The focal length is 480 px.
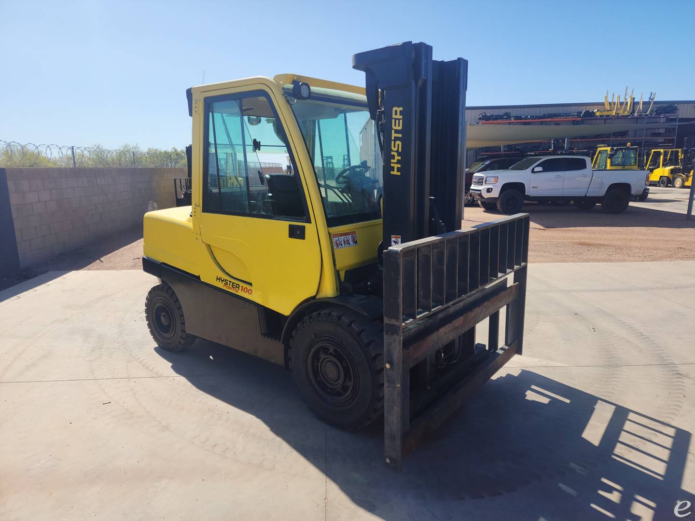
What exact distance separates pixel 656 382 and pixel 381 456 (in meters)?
2.77

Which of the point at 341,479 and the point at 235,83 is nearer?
the point at 341,479

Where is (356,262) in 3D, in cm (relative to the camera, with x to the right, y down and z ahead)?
(7, 2, 350)

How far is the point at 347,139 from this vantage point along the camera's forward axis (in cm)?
371

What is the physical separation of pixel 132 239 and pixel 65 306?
602 cm

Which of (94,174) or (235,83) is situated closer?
(235,83)

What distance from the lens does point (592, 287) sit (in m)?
7.45

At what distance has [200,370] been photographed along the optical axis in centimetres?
461

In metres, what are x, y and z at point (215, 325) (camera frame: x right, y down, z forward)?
(-1.20, 0.59, 4.34)

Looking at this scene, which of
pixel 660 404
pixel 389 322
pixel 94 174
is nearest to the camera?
pixel 389 322

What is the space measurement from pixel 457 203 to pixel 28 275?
829 centimetres

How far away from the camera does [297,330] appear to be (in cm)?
348

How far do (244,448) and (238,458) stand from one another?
0.12 meters

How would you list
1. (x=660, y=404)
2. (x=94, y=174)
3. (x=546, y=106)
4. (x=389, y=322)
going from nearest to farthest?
(x=389, y=322), (x=660, y=404), (x=94, y=174), (x=546, y=106)

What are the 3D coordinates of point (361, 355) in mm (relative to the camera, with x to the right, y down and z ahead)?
(92, 610, 3068)

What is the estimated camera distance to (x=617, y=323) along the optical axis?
5762 mm

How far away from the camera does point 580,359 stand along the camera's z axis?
480cm

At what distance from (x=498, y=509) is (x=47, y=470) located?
2.85m

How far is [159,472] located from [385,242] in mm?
2152

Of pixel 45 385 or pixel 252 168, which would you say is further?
pixel 45 385

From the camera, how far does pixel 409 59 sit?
308cm

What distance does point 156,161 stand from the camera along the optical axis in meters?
18.8

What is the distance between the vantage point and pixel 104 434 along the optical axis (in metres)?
3.51
